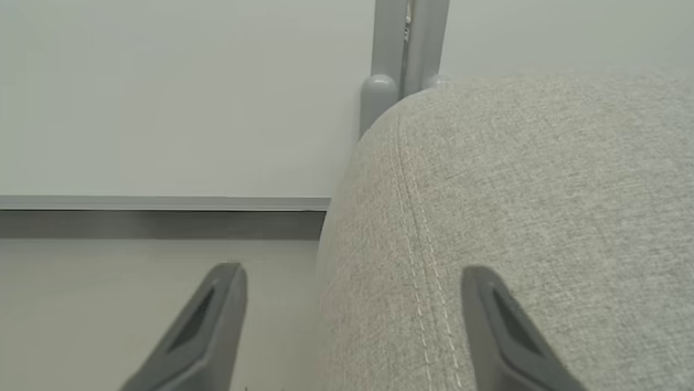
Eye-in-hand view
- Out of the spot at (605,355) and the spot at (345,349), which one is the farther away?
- The spot at (345,349), by depth.
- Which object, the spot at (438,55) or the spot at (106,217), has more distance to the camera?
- I think the spot at (106,217).
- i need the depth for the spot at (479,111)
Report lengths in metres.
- That's 0.271m.
